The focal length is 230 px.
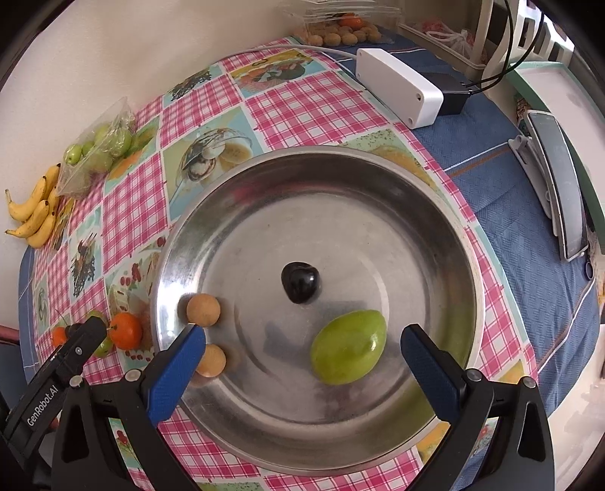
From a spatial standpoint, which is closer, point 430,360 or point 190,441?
point 430,360

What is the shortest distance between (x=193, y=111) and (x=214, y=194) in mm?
191

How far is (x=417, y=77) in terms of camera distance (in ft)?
0.490

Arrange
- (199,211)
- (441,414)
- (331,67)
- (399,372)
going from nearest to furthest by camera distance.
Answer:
(441,414), (399,372), (199,211), (331,67)

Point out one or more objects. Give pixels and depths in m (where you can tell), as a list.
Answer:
- white box (398, 87): 0.165 m
- dark cherry (300, 282): 0.145 m
- steel bowl (446, 234): 0.132 m
- green mango (348, 346): 0.121 m
- phone (559, 181)

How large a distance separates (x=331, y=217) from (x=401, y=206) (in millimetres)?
54

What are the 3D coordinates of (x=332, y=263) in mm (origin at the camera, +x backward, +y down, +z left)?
(-168, 3, -22)

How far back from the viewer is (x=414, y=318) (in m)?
0.147

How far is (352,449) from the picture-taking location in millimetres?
114

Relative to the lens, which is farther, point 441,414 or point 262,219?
point 262,219

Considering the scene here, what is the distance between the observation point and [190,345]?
90mm

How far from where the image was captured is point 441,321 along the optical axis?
0.137 meters

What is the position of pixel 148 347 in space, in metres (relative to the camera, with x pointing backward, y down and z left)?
(-0.176, 0.084, 0.148)

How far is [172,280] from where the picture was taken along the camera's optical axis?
16.0 centimetres

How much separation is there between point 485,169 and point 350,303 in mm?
194

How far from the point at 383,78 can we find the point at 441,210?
0.163 m

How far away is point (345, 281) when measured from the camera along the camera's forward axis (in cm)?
16.4

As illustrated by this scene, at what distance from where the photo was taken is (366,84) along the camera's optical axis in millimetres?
207
